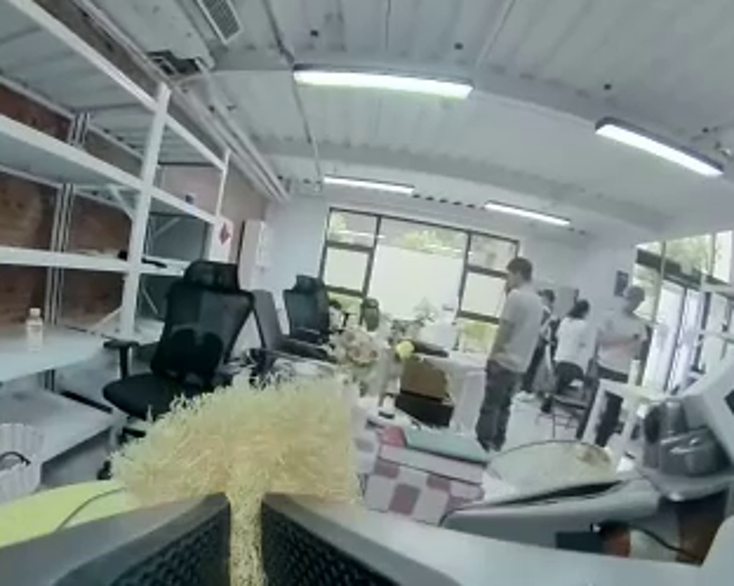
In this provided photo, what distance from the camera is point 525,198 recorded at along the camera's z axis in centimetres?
500.4

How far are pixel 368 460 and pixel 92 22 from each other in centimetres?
277.8

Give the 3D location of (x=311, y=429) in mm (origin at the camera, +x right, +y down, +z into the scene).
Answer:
(-16, 44, 110)

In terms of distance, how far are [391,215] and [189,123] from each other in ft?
12.038

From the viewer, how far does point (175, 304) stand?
70.13 inches

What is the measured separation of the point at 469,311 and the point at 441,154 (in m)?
2.681

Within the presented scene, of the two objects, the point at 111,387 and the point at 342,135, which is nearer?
the point at 111,387

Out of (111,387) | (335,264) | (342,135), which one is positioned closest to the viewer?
(111,387)

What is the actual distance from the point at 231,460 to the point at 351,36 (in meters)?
3.033

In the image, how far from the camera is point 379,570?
62mm

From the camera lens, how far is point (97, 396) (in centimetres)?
164.4

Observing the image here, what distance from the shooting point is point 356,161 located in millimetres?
4558

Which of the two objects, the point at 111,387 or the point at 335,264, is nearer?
the point at 111,387

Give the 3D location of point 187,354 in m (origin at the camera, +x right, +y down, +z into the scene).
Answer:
(-0.941, 0.327, 1.700)

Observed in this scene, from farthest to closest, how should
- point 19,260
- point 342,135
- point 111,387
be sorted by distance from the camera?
point 342,135
point 111,387
point 19,260

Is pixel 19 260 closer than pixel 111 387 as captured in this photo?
Yes

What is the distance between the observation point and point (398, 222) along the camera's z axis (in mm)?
6038

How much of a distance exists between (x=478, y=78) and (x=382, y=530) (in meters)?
3.164

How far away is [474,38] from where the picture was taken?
7.596 feet

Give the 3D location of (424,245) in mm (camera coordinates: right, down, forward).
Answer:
(950, -765, 6073)

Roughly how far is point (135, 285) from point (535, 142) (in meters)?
3.992

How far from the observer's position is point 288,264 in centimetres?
578.9

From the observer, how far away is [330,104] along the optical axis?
3.520 m
